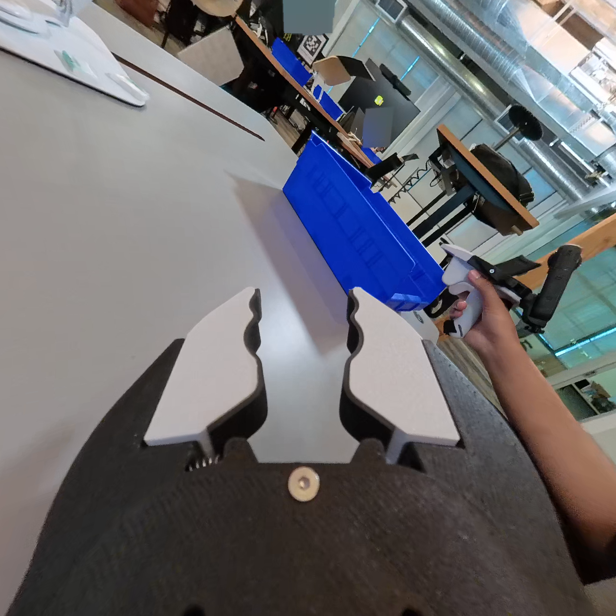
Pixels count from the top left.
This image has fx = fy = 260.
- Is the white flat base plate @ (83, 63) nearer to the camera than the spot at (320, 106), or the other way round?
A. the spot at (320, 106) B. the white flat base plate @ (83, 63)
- B
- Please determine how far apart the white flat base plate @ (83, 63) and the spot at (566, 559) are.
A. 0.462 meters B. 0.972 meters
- A
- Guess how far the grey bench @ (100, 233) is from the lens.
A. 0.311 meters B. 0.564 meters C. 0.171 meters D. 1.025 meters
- C
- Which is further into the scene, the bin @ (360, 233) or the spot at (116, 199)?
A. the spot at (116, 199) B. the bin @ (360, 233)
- B
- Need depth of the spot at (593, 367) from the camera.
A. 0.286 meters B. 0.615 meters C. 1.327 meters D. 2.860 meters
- D
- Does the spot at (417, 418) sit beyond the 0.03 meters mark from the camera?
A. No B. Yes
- B
